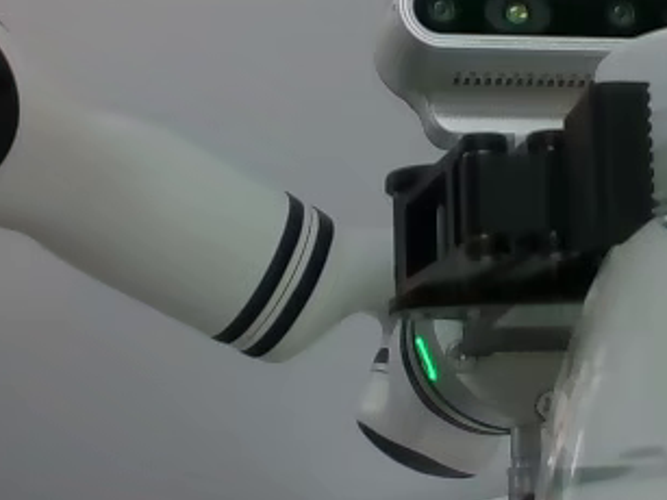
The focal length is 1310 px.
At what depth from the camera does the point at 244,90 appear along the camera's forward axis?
78.7 cm

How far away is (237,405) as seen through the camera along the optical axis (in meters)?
0.818

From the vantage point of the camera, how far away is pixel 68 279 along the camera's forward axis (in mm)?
809

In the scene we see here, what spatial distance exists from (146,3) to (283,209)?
1.262 feet

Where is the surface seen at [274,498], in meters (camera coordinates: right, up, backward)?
(-0.037, -0.156, -0.827)

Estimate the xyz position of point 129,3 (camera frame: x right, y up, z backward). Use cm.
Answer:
(-11.6, 14.2, -78.2)

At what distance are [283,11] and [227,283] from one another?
39.0 centimetres

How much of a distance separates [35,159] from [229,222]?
6.0cm

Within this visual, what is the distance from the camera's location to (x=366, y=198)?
794mm

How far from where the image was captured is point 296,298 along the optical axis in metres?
0.427

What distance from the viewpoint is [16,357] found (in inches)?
32.32

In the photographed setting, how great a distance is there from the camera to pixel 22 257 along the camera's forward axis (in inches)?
31.82

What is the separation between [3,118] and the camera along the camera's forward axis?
0.388 metres

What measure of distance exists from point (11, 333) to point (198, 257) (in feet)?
1.423

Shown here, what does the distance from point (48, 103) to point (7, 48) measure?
19mm

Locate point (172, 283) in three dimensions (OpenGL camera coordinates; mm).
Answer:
(-50, -11, -417)

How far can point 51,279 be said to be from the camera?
810mm
